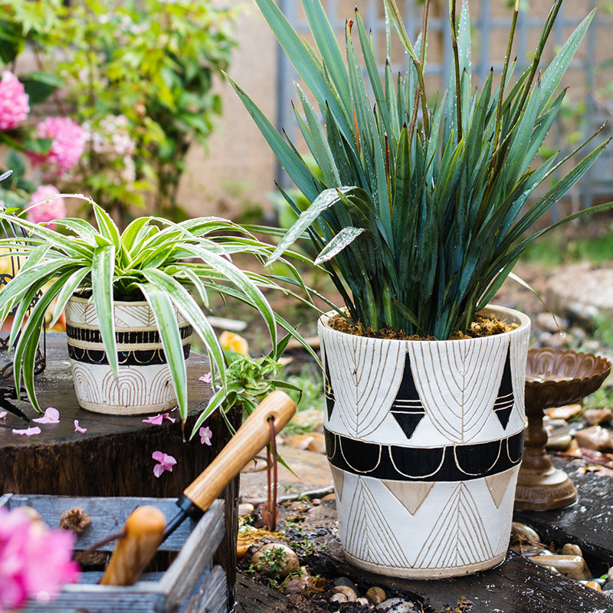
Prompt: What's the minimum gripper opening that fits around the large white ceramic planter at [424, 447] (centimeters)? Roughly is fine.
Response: 19 centimeters.

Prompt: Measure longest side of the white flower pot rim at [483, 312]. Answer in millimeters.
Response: 217 millimeters.

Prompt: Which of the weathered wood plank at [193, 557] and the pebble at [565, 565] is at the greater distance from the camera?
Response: The pebble.

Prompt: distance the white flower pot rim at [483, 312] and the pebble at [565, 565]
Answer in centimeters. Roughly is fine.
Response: 29 centimeters.

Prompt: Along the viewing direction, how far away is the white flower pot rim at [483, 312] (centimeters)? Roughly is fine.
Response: 122 centimeters.

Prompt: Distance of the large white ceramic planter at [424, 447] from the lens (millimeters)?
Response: 1079 millimeters.

